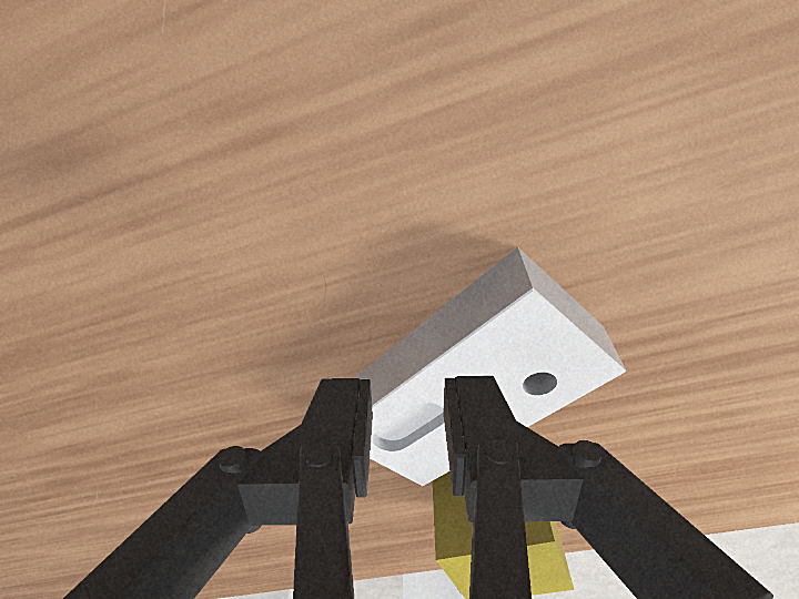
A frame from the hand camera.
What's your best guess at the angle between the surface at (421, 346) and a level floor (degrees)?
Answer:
90
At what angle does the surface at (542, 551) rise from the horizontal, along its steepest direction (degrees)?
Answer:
0
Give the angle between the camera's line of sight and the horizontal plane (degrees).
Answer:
53
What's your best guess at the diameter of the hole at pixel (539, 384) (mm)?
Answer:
11
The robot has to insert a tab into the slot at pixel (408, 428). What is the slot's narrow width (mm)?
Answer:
14
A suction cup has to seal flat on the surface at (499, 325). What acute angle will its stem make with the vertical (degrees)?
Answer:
0
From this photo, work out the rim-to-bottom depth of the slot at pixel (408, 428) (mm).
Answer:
5
